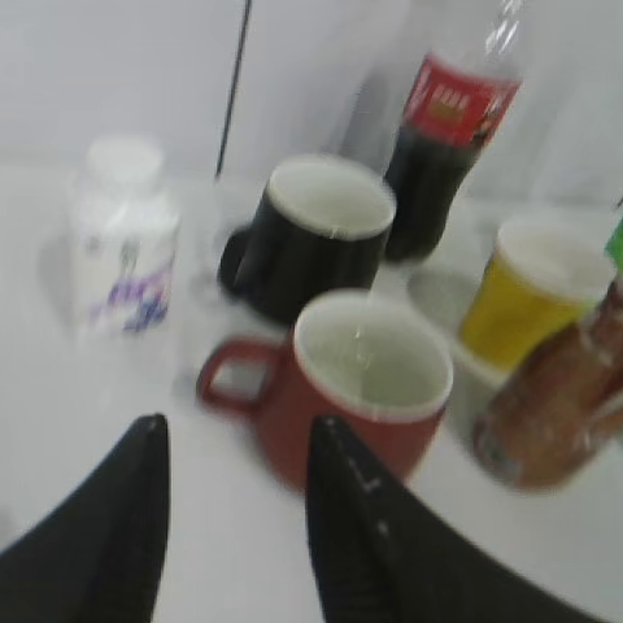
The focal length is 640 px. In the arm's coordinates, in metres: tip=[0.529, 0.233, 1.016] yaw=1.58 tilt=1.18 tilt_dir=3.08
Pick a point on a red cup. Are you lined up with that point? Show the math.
Red cup: at (361, 360)
Spot straight below the gripper: below the picture
Gap right in the picture ≈ 0.100 m
Gap up in the picture ≈ 0.165 m
Picture right, in the arm's axes = (cos(yaw), sin(yaw)) = (cos(1.58), sin(1.58)) = (-0.009, 1.000)
Picture up, in the arm's axes = (-sin(yaw), cos(yaw)) = (-1.000, -0.009)
Move = gap right * picture right + gap up * picture up = 0.100 * (-0.009, 1.000) + 0.165 * (-1.000, -0.009) = (-0.166, 0.099) m
Target = tip + move = (0.529, 0.233) + (-0.166, 0.099) = (0.363, 0.332) m
Length of the move = sqrt((-0.166)^2 + 0.099^2) = 0.193 m
Lined up (within 0.02 m)? 0.193 >= 0.02, so no
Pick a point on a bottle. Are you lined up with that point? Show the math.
Bottle: at (467, 81)
Spot straight below the gripper: below the picture
Gap right in the picture ≈ 0.151 m
Gap up in the picture ≈ 0.306 m
Picture right, in the arm's axes = (cos(yaw), sin(yaw)) = (cos(1.58), sin(1.58)) = (-0.009, 1.000)
Picture up, in the arm's axes = (-sin(yaw), cos(yaw)) = (-1.000, -0.009)
Move = gap right * picture right + gap up * picture up = 0.151 * (-0.009, 1.000) + 0.306 * (-1.000, -0.009) = (-0.307, 0.148) m
Target = tip + move = (0.529, 0.233) + (-0.307, 0.148) = (0.222, 0.381) m
Length of the move = sqrt((-0.307)^2 + 0.148^2) = 0.341 m
Lined up (within 0.02 m)? 0.341 >= 0.02, so no
